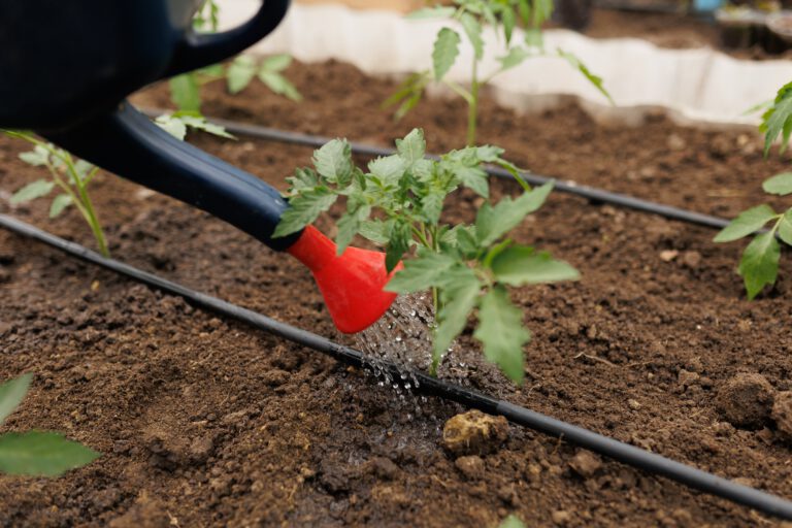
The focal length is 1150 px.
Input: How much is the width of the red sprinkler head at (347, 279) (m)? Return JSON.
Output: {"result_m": 0.069}
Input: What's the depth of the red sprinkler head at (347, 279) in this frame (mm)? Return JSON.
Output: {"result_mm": 1091}
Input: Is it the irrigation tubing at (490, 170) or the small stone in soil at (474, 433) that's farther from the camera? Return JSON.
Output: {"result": "irrigation tubing"}
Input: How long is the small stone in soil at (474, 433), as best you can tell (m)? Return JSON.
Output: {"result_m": 0.062}
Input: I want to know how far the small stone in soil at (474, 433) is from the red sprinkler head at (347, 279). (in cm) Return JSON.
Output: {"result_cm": 18.8}
